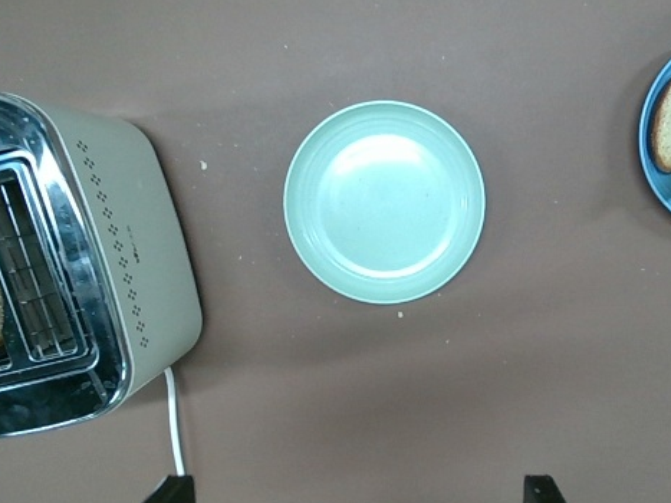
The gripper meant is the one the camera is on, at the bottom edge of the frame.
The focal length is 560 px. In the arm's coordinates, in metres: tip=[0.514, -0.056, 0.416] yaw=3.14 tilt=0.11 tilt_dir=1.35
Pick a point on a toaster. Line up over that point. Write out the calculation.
Toaster: at (58, 191)
Spot straight below the gripper: (396, 259)
Gap right in the picture ≈ -0.233 m
Gap up in the picture ≈ 0.082 m
Picture right, in the arm's axes = (cos(yaw), sin(yaw)) = (cos(3.14), sin(3.14)) = (-1.000, 0.002)
Picture up, in the arm's axes = (-sin(yaw), cos(yaw)) = (-0.002, -1.000)
Move = gap right · picture right + gap up · picture up = -0.233 · (-1.000, 0.002) + 0.082 · (-0.002, -1.000) = (0.233, -0.082) m
Goal = tip + move = (0.514, -0.056) + (0.233, -0.082) = (0.747, -0.138) m
Distance to move = √(0.233² + (-0.082)²) = 0.247 m
Lined up before moving (within 0.02 m)? 0.247 ≥ 0.02, so no
